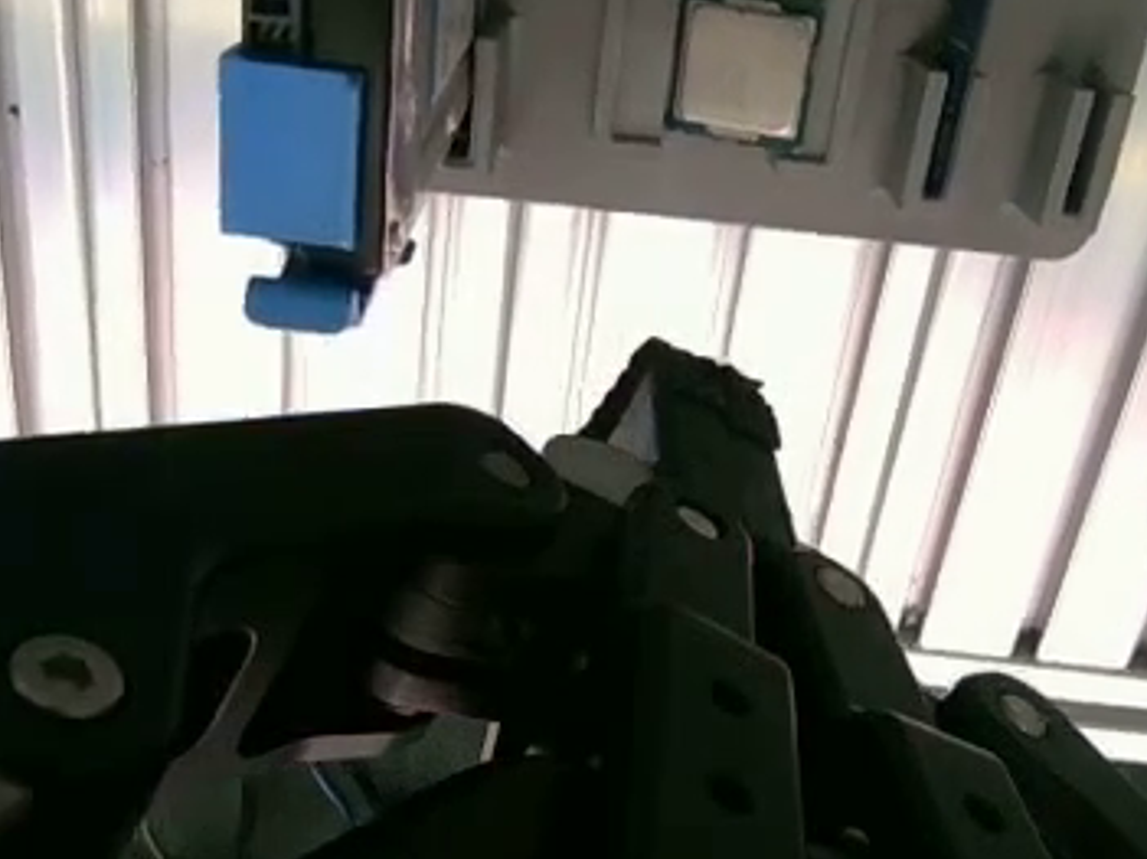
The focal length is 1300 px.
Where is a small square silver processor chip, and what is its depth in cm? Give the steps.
Position in the image: (743, 80)
Edge pixels: (735, 134), (753, 5)
Span in pixels = √((753 − 735)² + (134 − 5)²) = 130 px
True span ≈ 3.1 cm
Distance from the camera = focal length × true span ÷ span in pixels = 1300 × 3.1 ÷ 130 = 31.0 cm
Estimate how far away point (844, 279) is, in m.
0.37
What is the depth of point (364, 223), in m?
0.20
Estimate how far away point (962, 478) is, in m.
0.40
